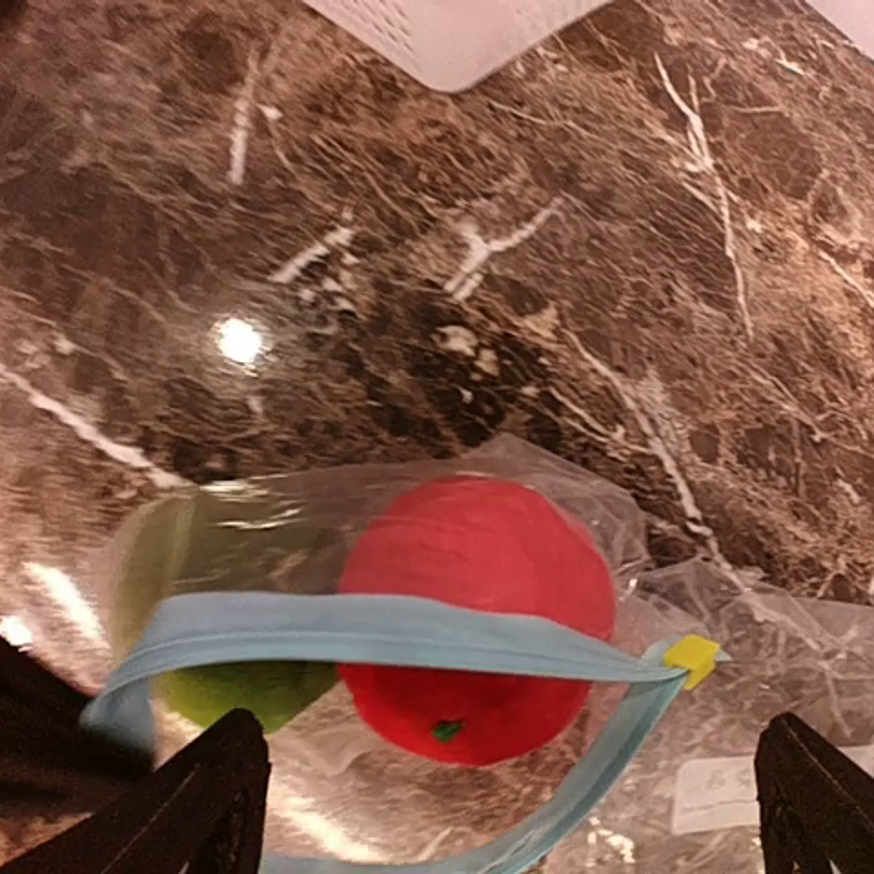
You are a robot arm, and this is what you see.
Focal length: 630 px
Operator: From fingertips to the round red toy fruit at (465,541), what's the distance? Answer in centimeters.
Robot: Roughly 5.6 centimeters
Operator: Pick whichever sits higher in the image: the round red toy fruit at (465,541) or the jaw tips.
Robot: The round red toy fruit at (465,541)
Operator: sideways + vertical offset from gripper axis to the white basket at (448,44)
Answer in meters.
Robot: Left: 0.031 meters, then up: 0.145 meters
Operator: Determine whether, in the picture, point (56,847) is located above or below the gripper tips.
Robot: Below
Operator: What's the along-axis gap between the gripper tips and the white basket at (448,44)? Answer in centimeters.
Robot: Roughly 24.5 centimeters
